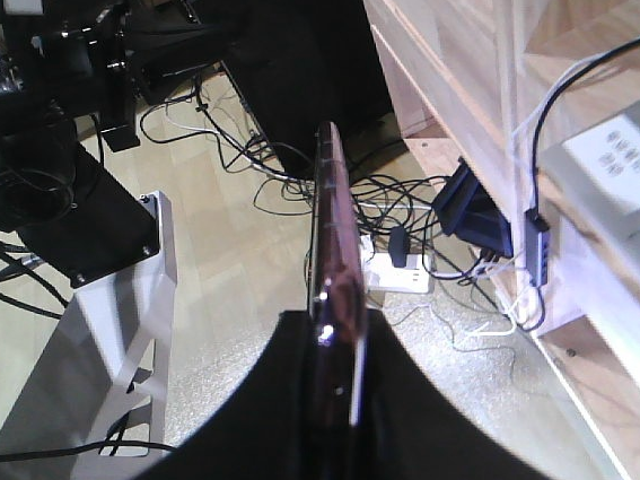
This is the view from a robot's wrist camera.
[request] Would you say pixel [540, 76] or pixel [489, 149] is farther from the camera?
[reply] Pixel [489, 149]
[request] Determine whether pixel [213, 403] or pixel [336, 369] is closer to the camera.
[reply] Pixel [336, 369]
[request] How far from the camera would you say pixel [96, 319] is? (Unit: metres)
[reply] 0.548 meters
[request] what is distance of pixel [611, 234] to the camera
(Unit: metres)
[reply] 0.384 meters
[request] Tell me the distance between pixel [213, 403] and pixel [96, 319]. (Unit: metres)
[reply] 0.807 meters
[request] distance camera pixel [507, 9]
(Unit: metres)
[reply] 0.500 meters
